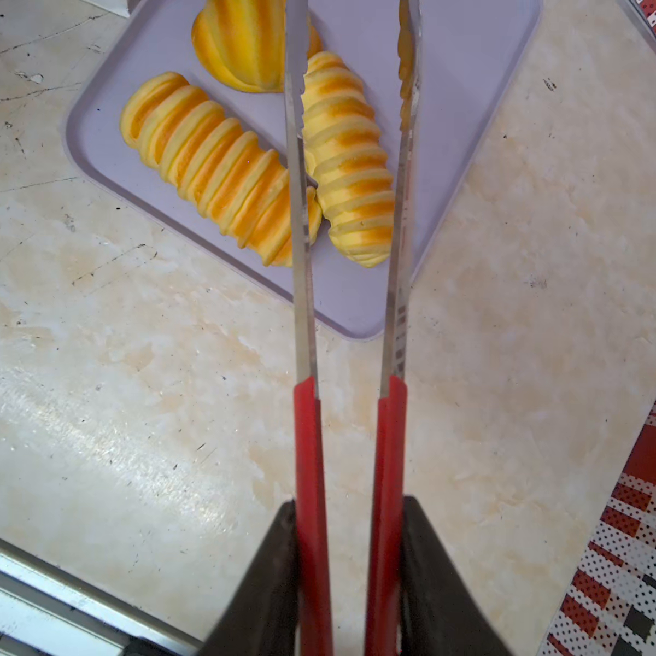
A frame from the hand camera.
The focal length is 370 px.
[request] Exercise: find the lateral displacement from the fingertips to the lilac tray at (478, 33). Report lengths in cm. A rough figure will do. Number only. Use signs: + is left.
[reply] -13
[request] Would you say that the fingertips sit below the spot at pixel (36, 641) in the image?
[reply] no
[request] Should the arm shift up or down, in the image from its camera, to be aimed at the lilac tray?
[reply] up
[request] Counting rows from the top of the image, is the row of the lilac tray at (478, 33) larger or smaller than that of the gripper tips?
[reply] smaller
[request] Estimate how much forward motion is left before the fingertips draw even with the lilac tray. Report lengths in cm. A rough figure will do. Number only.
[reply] 36
